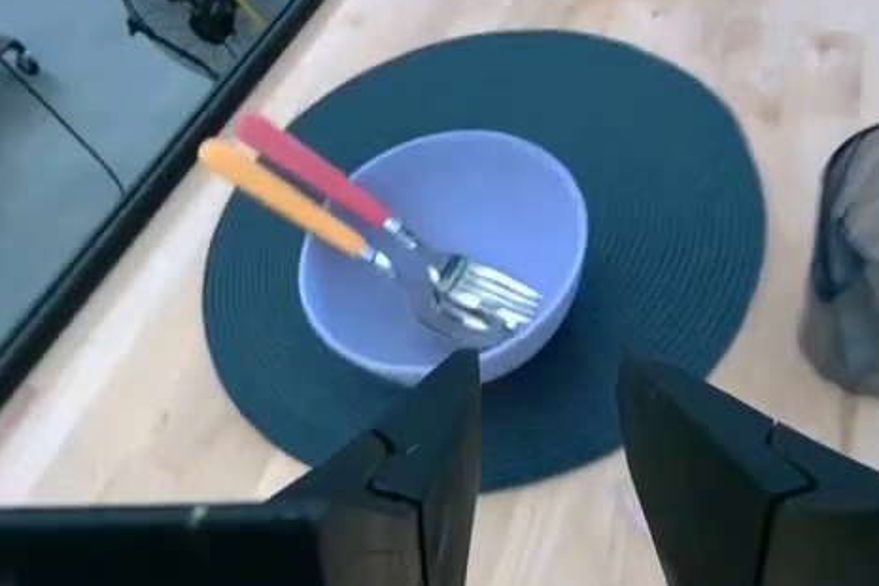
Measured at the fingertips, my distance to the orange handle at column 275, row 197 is 23.8 cm.
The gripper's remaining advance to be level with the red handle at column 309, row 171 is 22.4 cm.
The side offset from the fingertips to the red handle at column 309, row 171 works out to 10.5 cm to the left.
